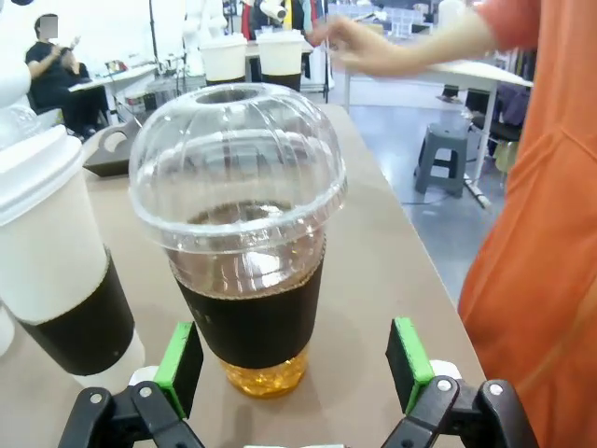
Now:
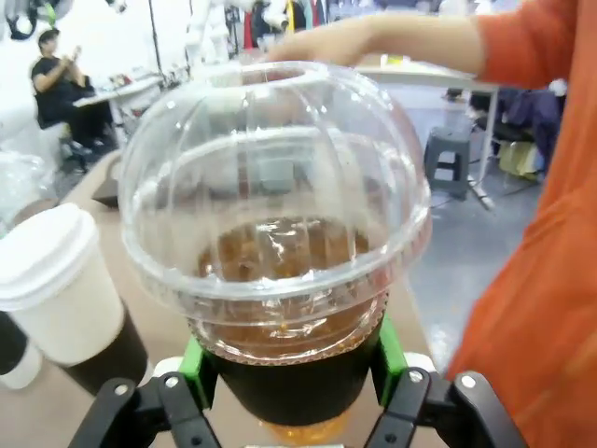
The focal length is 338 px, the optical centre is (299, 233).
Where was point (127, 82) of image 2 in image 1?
[122, 68]
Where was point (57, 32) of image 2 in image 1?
[54, 16]
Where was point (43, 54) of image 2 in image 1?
[39, 39]
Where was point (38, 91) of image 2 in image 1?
[33, 75]
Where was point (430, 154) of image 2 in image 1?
[426, 150]
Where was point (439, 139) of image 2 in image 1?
[436, 135]
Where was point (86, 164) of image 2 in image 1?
hidden
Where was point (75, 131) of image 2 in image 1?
[68, 117]
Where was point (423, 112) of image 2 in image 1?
[419, 111]
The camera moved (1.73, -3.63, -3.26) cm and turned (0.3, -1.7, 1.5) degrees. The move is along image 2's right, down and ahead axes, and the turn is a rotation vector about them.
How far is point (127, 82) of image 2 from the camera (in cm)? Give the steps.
Same point in image 1: (122, 68)
Lens distortion: too large to triangulate
Estimated depth ~ 200.0 cm
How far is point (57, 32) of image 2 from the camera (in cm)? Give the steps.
Same point in image 1: (54, 16)
Lens distortion: too large to triangulate
Estimated depth ~ 190.3 cm
